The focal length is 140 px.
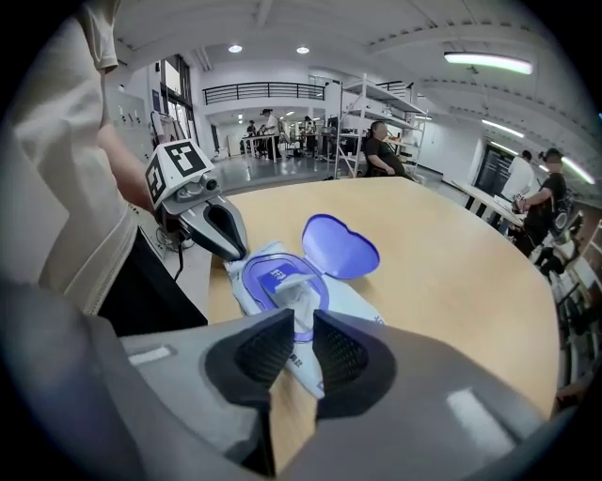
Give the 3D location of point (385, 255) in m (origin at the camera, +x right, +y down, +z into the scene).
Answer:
(0.163, 0.030, 0.254)

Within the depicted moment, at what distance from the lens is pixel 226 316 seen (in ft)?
0.549

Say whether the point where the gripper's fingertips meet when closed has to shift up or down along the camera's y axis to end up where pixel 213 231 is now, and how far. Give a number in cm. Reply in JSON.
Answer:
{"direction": "up", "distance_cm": 6.5}

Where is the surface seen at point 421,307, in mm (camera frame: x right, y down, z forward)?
(182, 103, 165)

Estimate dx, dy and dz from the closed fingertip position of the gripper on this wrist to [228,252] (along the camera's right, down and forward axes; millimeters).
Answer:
(-101, -35, 86)

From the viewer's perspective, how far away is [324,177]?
2.913 meters

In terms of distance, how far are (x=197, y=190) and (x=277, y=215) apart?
0.215m

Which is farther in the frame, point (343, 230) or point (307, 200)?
point (307, 200)

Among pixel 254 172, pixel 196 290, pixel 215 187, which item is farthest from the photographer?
pixel 254 172

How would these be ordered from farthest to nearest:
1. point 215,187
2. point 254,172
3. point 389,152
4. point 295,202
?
point 254,172 → point 389,152 → point 295,202 → point 215,187

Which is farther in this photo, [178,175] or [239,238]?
[239,238]

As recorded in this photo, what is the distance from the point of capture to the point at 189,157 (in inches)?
6.36

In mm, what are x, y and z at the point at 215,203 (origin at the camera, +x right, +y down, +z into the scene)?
(-143, -61, 210)

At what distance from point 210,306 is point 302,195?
407 mm

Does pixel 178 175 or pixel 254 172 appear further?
pixel 254 172

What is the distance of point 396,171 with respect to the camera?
1.560 meters

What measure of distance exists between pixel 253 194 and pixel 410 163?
3786 mm

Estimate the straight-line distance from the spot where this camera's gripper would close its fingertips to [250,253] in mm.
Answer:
186

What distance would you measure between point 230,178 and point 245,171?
1.746ft

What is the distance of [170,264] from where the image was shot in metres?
1.236

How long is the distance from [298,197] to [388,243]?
304 millimetres

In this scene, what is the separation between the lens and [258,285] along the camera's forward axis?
15.4 centimetres

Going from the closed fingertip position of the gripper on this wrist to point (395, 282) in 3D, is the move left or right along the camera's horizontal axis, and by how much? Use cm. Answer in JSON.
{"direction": "right", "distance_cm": 16.3}

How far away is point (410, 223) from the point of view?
34.3 centimetres

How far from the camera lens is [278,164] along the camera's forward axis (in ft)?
11.241

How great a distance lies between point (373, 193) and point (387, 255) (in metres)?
0.342

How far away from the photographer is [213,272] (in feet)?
0.745
